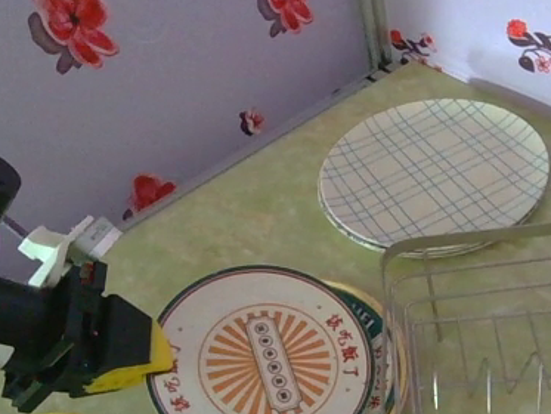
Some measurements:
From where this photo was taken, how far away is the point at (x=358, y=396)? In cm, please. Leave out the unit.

44.5

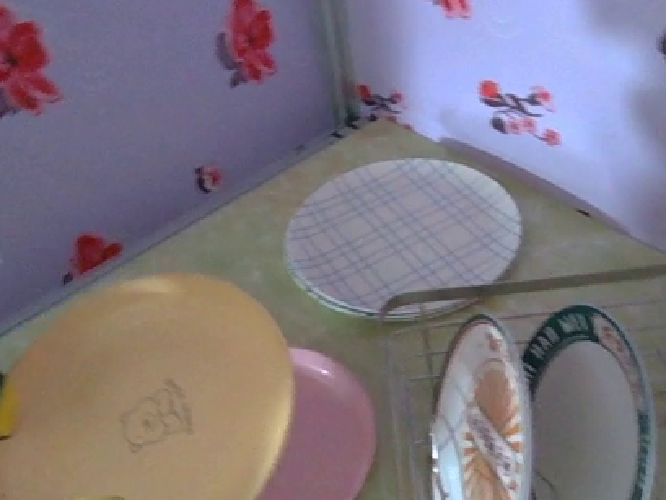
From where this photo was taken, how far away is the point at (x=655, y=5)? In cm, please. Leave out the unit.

51.6

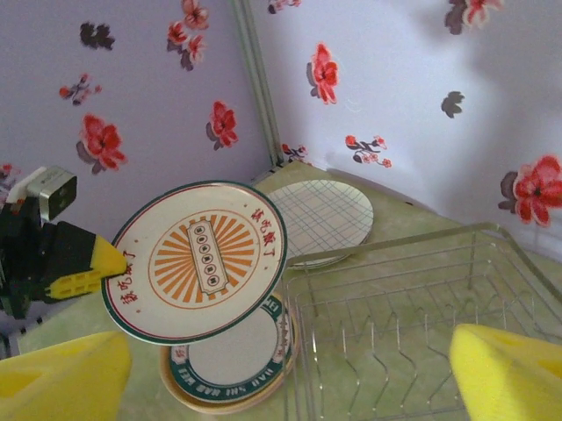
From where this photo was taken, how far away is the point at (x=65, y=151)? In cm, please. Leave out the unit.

63.4

